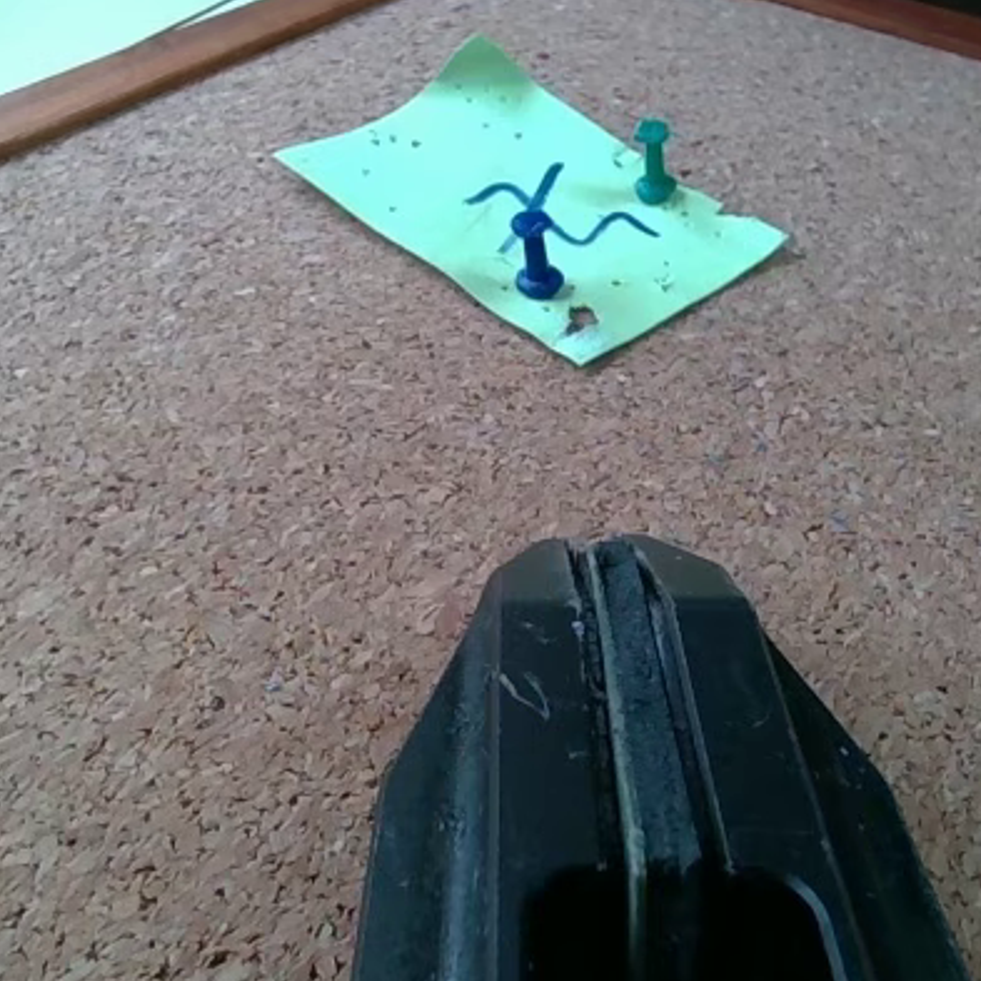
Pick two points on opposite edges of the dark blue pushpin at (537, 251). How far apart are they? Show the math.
True size ~ 1.3 cm
Endpoints: (535, 210), (540, 297)
Size in pixels = sqrt((540 - 535)**2 + (297 - 210)**2) = 87 px
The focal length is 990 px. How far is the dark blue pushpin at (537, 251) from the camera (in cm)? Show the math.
Distance from the camera = focal length * true size / size in pixels = 990 * 1.3 / 87 = 14.8 cm
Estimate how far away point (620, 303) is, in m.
0.154
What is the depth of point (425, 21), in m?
0.229
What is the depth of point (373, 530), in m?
0.120
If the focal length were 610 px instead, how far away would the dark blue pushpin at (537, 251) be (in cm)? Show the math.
Distance from the camera = focal length * true size / size in pixels = 610 * 1.3 / 87 = 9.1 cm
